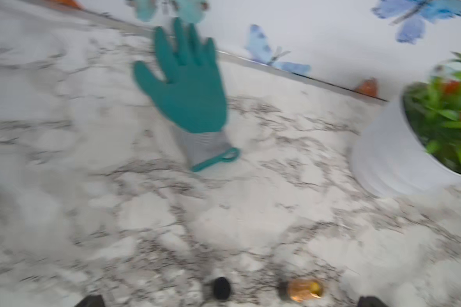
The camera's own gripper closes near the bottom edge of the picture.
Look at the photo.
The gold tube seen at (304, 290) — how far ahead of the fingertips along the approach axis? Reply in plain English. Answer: In the gripper's forward direction, the gap from the tips to the gold tube seen at (304, 290) measures 0.114 meters.
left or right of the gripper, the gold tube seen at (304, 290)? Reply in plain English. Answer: Compared with the jaws, the gold tube seen at (304, 290) is off to the right.
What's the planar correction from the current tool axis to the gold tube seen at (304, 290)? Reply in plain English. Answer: To line the gripper up with the gold tube seen at (304, 290) in its own frame, it should move 0.075 meters to the right and 0.139 meters down.
